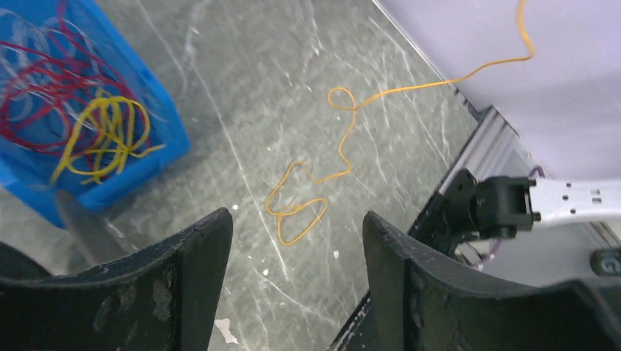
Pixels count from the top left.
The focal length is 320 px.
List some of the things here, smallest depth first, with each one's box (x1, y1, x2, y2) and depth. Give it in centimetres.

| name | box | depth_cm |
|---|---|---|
| blue plastic bin | [0, 0, 190, 227] | 28.5 |
| white string | [0, 9, 101, 138] | 34.6 |
| red string | [0, 0, 136, 156] | 35.5 |
| yellow string | [51, 89, 166, 186] | 36.7 |

